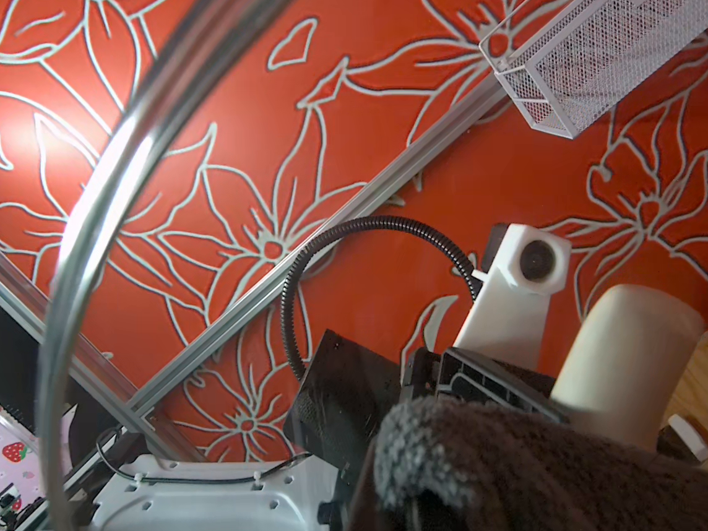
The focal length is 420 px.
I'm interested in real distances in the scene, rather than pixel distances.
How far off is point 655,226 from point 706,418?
0.765ft

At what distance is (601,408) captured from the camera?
13.7 centimetres

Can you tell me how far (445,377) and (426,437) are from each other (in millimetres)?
118

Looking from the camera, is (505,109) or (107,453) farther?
(505,109)

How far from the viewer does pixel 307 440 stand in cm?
27.7

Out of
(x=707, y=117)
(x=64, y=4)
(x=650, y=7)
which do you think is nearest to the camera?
(x=650, y=7)

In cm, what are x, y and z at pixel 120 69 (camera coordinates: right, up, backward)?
(-30.6, 24.6, -57.2)

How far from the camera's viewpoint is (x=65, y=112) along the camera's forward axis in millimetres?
602

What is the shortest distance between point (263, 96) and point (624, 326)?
526mm

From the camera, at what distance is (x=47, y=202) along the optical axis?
64.9 centimetres

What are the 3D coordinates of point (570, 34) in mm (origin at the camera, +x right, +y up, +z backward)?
(197, 196, -340)

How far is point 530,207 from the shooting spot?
0.56 m

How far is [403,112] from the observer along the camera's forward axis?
1.770 ft

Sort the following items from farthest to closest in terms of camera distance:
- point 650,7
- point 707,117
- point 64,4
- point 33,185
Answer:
point 33,185 → point 64,4 → point 707,117 → point 650,7

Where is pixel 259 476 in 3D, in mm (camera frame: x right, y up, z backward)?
(-62, -134, -312)

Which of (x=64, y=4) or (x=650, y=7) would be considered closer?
(x=650, y=7)

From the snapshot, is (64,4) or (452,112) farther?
(64,4)

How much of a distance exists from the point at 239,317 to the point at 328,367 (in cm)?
40.3

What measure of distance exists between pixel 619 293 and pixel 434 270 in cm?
46.7

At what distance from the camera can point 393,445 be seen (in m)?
0.09

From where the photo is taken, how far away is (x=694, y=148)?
501 mm

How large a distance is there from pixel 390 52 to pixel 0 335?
75.1 cm

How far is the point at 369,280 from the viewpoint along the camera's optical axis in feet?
2.05
